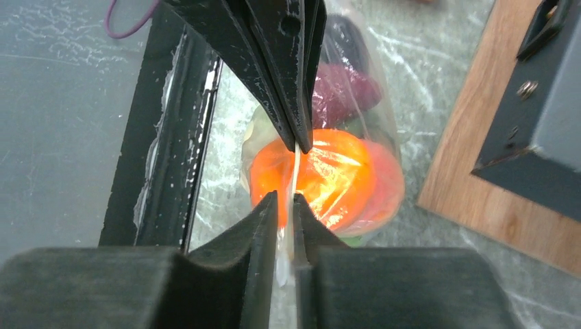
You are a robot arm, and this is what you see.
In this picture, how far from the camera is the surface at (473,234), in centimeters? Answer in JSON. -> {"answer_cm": 37.4}
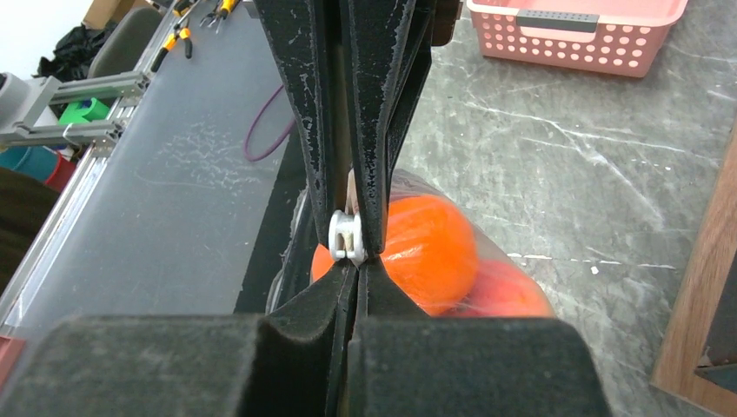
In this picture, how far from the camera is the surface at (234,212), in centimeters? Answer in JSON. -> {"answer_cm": 51.8}
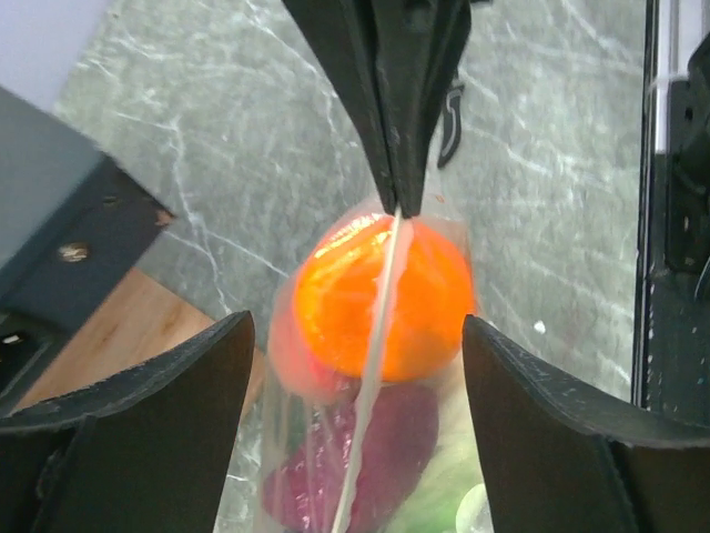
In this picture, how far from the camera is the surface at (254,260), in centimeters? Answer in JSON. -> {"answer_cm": 48.1}
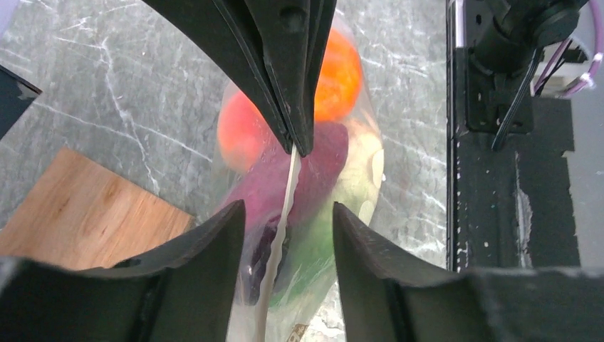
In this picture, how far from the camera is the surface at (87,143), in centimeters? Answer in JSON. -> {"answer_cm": 42.7}
